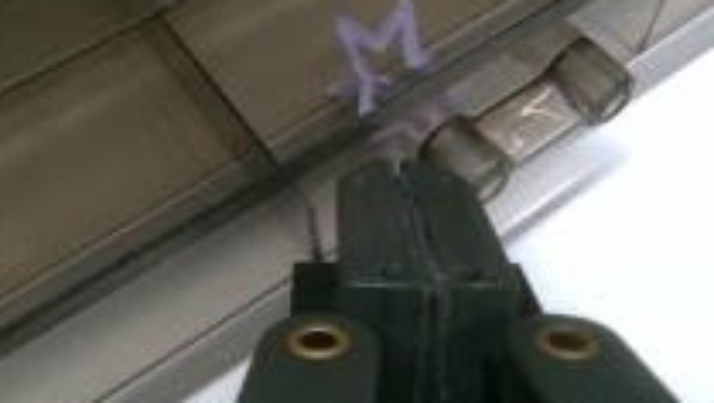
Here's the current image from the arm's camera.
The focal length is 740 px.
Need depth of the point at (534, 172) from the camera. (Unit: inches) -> 5.2 inches.
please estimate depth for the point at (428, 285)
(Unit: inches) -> 2.9 inches.
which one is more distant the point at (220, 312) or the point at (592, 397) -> The point at (220, 312).
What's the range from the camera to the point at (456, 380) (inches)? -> 3.0 inches.
